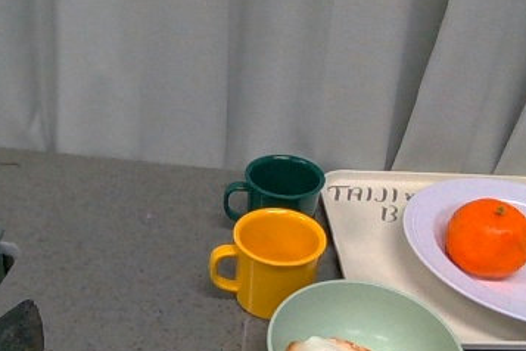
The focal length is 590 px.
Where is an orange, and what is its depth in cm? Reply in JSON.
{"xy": [489, 236], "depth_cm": 51.4}
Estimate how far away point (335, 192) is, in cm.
66.2
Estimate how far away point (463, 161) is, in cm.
67.0
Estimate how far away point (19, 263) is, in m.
0.544
